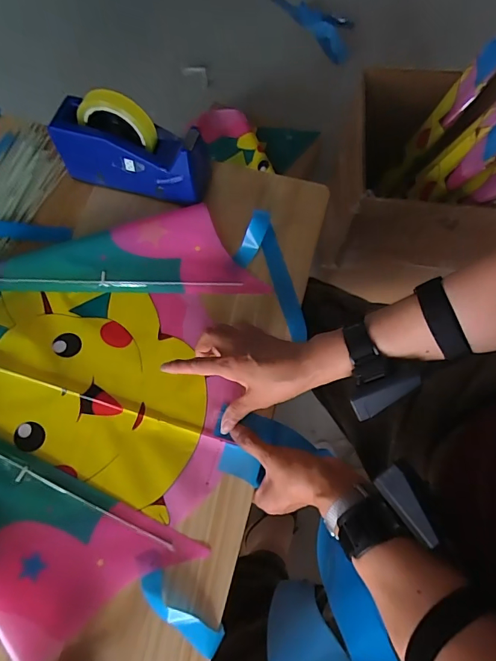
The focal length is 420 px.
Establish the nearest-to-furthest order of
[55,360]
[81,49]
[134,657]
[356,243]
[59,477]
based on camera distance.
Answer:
[134,657], [59,477], [55,360], [356,243], [81,49]

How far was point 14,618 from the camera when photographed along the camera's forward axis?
0.42m

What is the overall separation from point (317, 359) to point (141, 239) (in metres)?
0.31

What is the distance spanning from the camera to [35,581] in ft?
1.44

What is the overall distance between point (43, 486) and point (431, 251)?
788 mm

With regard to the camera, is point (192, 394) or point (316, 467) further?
point (192, 394)

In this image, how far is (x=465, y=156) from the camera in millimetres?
762

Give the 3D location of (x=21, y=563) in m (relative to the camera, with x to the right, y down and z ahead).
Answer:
(-0.242, 0.249, 0.445)

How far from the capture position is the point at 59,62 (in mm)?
1526

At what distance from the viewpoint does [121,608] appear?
43.3 cm

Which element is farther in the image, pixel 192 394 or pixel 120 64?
pixel 120 64

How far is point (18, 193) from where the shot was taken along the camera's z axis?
0.61m

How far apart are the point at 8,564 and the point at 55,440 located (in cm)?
13.2

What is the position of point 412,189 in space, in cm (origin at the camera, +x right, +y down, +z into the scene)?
(32.8, -28.2, 83.1)

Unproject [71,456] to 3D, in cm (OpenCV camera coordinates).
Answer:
(-20.9, 15.0, 49.3)

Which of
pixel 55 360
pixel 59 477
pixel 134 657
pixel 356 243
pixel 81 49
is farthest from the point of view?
pixel 81 49

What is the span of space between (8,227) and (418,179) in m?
0.74

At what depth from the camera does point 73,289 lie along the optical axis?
1.835ft

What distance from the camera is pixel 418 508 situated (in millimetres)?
348

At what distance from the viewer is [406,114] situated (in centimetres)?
87.2

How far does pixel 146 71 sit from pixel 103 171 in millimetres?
1134

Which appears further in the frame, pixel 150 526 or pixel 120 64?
pixel 120 64

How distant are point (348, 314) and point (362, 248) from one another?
1.058ft
